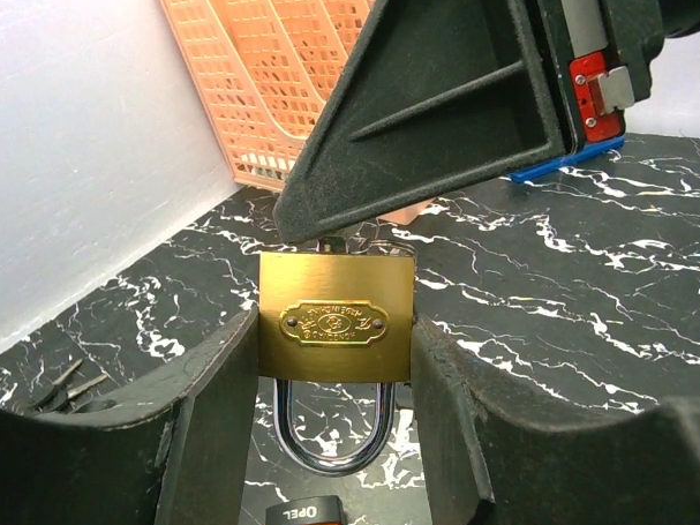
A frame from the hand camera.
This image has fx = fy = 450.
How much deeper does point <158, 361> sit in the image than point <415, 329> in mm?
285
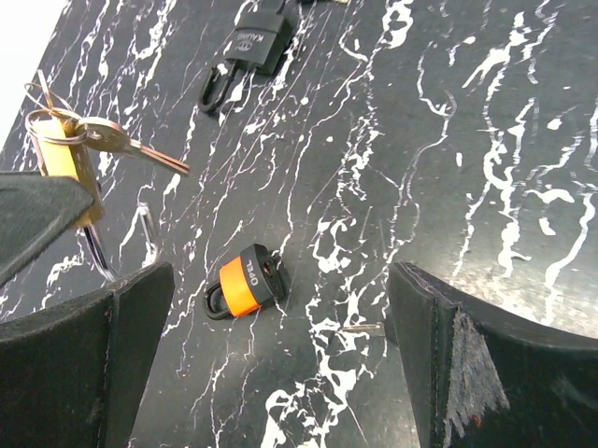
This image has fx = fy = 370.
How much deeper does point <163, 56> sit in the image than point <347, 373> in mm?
181
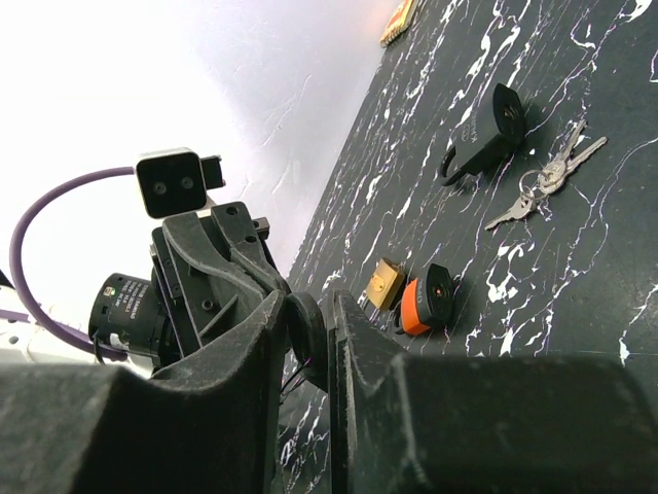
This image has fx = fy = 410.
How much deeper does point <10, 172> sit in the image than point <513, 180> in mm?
405
